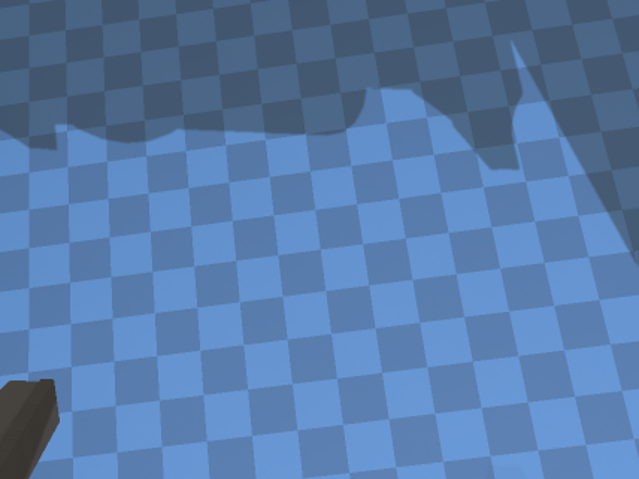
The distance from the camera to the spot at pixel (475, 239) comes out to 0.180m.
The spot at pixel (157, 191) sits 0.188m from the camera.
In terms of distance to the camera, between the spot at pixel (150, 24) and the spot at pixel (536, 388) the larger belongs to the spot at pixel (150, 24).
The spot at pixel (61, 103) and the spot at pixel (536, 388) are 0.140m apart.
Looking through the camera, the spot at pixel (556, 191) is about 0.183m away.
